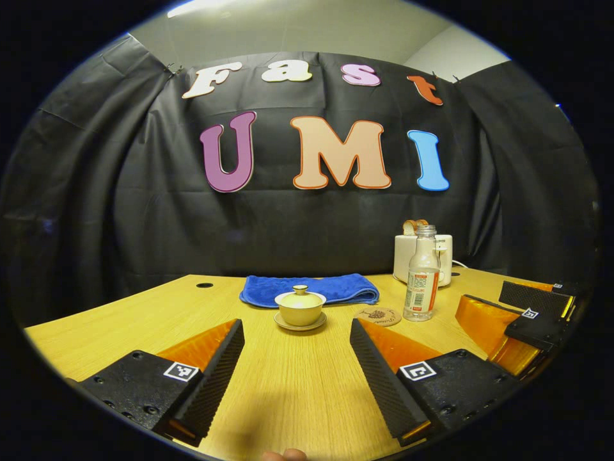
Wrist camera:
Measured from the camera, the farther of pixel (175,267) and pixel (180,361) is pixel (175,267).
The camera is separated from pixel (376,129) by 66.0 cm.
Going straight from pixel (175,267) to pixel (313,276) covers 52.2 cm.
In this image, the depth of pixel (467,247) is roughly 68.9 cm.
